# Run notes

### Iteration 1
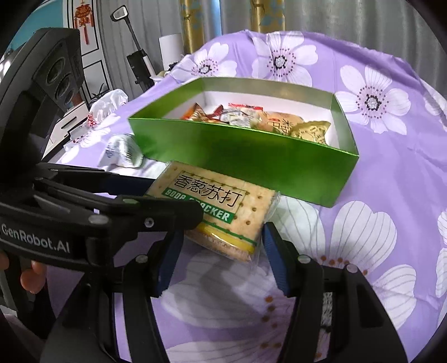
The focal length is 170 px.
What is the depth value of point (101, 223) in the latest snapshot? ~1.7 in

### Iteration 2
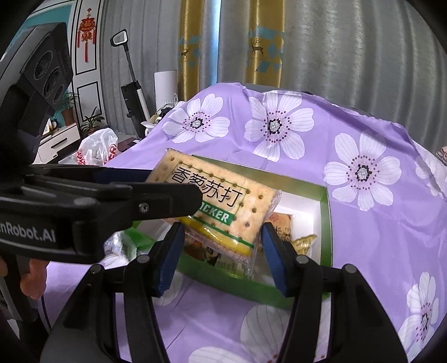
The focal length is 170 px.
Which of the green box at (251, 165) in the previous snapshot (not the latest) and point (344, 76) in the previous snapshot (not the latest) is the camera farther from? point (344, 76) in the previous snapshot (not the latest)
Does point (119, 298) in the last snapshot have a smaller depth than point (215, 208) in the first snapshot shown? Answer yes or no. no
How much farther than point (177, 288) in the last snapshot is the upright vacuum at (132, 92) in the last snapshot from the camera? ~32.9 in
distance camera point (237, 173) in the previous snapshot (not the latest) ~7.1 in
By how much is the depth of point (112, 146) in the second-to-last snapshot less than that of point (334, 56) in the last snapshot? 13.1 in
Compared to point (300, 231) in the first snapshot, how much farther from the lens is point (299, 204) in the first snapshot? ~0.9 in
